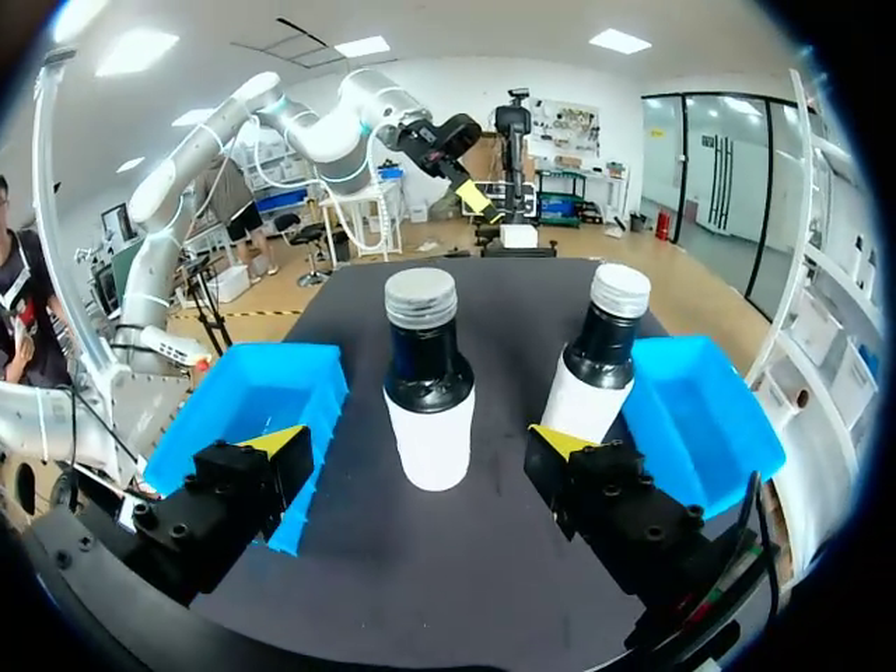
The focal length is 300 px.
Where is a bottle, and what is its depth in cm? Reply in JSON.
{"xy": [427, 388], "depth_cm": 17.6}
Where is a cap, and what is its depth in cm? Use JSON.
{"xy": [422, 294], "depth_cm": 15.3}
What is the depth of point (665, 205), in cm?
309.1
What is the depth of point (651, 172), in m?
3.22
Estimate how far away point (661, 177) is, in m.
3.01
